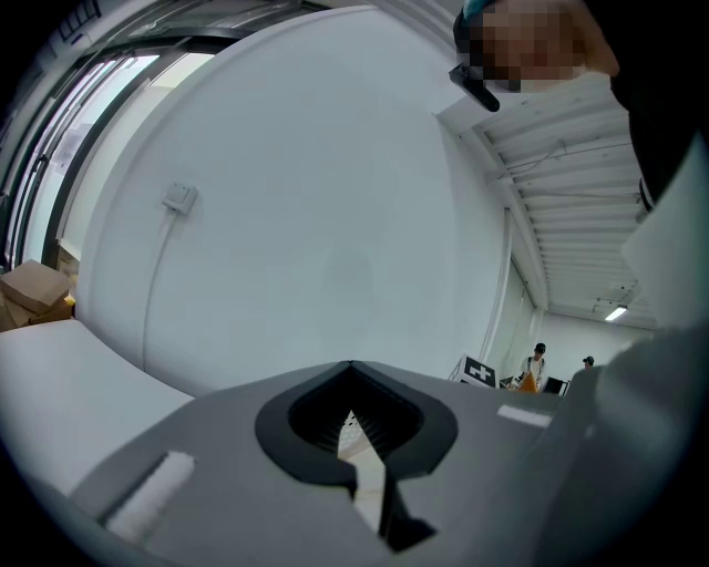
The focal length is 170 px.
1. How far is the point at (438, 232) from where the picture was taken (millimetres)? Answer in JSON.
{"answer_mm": 764}
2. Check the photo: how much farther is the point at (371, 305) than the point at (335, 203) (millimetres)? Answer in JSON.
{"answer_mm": 88}
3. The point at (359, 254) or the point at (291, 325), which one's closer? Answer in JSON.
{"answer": "point at (291, 325)"}
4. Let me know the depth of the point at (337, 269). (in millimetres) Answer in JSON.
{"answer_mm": 561}
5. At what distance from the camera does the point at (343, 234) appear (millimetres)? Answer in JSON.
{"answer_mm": 561}
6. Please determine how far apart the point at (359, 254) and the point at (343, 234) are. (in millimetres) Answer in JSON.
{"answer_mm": 89}
